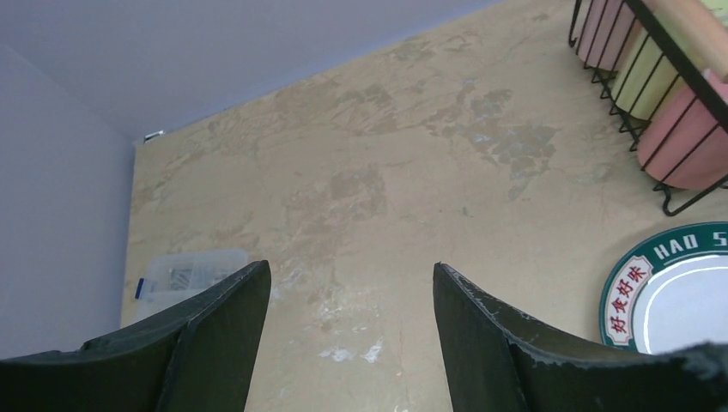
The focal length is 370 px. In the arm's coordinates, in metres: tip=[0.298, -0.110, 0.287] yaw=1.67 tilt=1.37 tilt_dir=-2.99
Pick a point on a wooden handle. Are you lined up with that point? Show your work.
Wooden handle: at (704, 30)
Going straight down, the gripper lands at: (427, 362)
Gap right in the image ≈ 0.225 m
Gap up in the image ≈ 0.177 m
Image right, in the arm's axes = (cos(yaw), sin(yaw)) = (cos(1.67), sin(1.67)) = (-0.099, 0.995)
Image up, in the arm's axes = (-sin(yaw), cos(yaw)) = (-0.995, -0.099)
Move = gap right · image right + gap up · image up = 0.225 · (-0.099, 0.995) + 0.177 · (-0.995, -0.099) = (-0.198, 0.206) m
Goal = tip + move = (0.298, -0.110) + (-0.198, 0.206) = (0.100, 0.096) m
Length of the move = √((-0.198)² + 0.206²) = 0.286 m
Lined up (within 0.02 m)? 0.286 ≥ 0.02, so no
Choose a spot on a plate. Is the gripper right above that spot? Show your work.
Plate: at (663, 305)
Going straight down, the gripper lands at: (427, 362)
Gap right in the image ≈ 0.224 m
Gap up in the image ≈ 0.040 m
Image right, in the arm's axes = (cos(yaw), sin(yaw)) = (cos(1.67), sin(1.67)) = (-0.099, 0.995)
Image up, in the arm's axes = (-sin(yaw), cos(yaw)) = (-0.995, -0.099)
Move = gap right · image right + gap up · image up = 0.224 · (-0.099, 0.995) + 0.040 · (-0.995, -0.099) = (-0.062, 0.219) m
Goal = tip + move = (0.298, -0.110) + (-0.062, 0.219) = (0.236, 0.109) m
Length of the move = √((-0.062)² + 0.219²) = 0.228 m
Lined up (within 0.02 m)? 0.228 ≥ 0.02, so no
